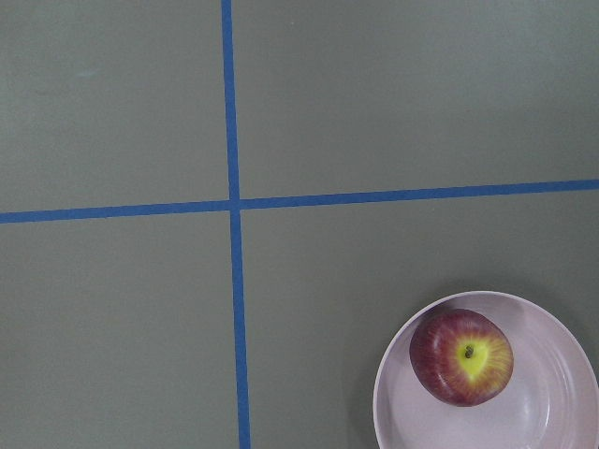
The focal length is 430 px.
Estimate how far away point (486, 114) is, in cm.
44.2
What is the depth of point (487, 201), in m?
0.430
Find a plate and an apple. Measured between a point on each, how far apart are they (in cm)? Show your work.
Plate: pixel (546, 409), depth ~ 40.0 cm
Apple: pixel (460, 353), depth ~ 34.1 cm
Offset across the image ~ 12.3 cm
Depth offset = 40.0 - 34.1 = 5.9 cm
Straight-line distance = sqrt(offset across the image**2 + depth offset**2) = sqrt(12.3**2 + 5.9**2) = 13.6 cm
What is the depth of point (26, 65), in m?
0.442
